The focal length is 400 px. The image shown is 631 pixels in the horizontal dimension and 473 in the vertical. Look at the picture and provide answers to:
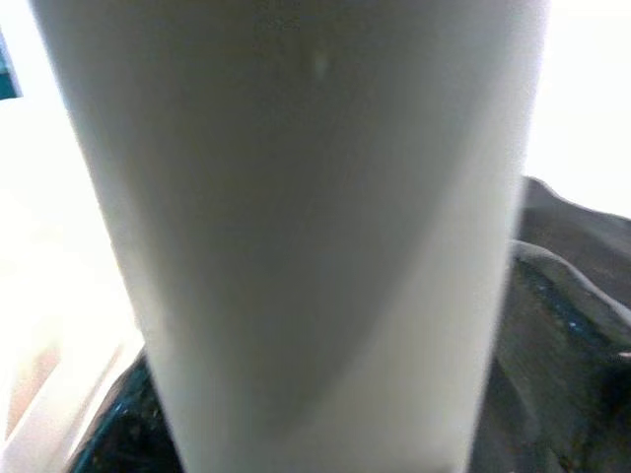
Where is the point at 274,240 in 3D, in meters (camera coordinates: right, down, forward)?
(-0.005, 0.001, 0.049)

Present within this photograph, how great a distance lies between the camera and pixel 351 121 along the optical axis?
0.043 metres

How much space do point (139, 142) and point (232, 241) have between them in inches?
0.66

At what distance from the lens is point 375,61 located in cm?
4.0

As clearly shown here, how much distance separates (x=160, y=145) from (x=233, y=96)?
0.012m

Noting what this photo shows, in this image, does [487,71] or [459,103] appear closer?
[459,103]

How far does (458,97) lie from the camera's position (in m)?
0.048

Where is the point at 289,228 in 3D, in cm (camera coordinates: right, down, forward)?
(-0.3, 0.0, 4.8)

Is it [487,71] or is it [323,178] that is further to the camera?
[487,71]

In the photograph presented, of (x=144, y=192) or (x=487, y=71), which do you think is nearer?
(x=144, y=192)

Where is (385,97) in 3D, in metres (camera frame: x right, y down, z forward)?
(0.007, -0.014, 0.042)

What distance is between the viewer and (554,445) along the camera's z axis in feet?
0.207

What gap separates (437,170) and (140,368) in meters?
0.052

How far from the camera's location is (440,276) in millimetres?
58

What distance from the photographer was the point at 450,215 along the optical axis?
0.055 m

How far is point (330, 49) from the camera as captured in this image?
1.56 inches

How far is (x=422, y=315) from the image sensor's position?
5.8 cm

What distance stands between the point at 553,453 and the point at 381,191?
5.3cm

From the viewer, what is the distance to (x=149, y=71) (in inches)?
1.76
